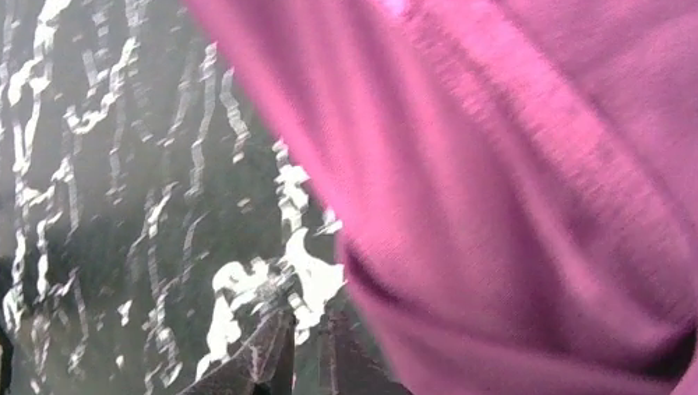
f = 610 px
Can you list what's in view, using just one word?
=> Fabric
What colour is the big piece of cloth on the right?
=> The cloth is pink.
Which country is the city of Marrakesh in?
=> Marrakesh is in Morocco.
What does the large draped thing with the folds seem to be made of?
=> Soft woven fabric
What depth would a depth sensor at the camera report for the spot at (x=580, y=119)? Tell me briefly.
=> It's about 149 millimeters away.
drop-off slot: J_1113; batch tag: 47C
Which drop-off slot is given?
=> The drop-off slot is J_1113.
